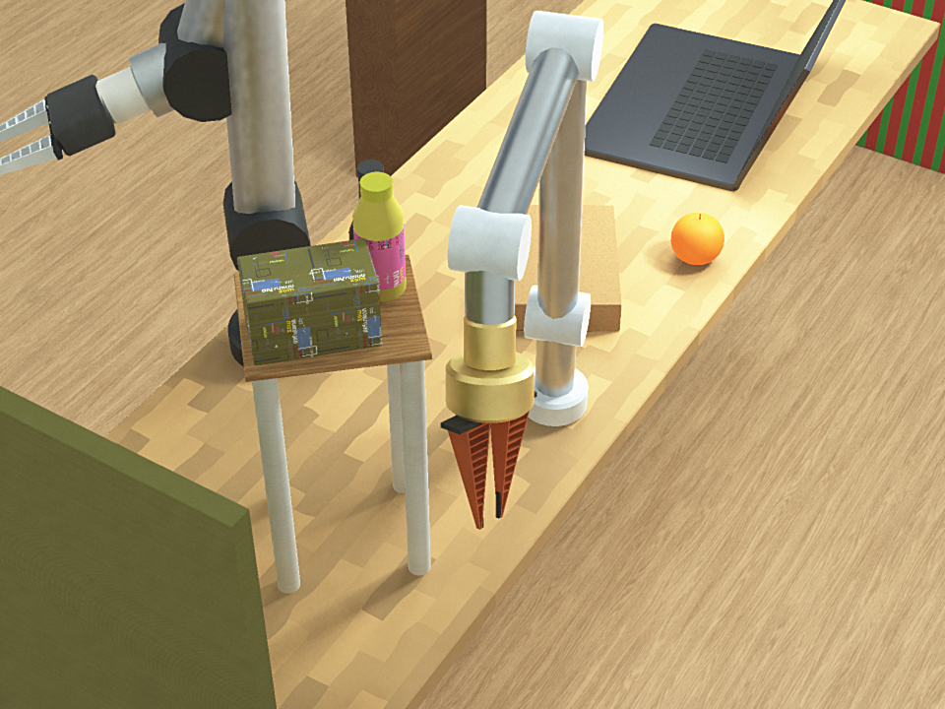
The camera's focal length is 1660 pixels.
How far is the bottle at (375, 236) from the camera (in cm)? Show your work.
Real span ≈ 4.6 cm
Endpoints: (354, 238), (404, 235)
Span in the image = √((404 − 354)² + (238 − 235)²) = 50 px
Distance from the camera = focal length × real span ÷ span in the image = 1660 × 4.6 ÷ 50 = 152.7 cm
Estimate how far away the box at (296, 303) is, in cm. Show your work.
Real span ≈ 12.2 cm
Endpoints: (244, 311), (379, 291)
Span in the image = √((379 − 244)² + (311 − 291)²) = 136 px
Distance from the camera = focal length × real span ÷ span in the image = 1660 × 12.2 ÷ 136 = 148.9 cm
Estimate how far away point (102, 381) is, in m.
3.185
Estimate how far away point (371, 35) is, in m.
3.376
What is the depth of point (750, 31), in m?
2.545
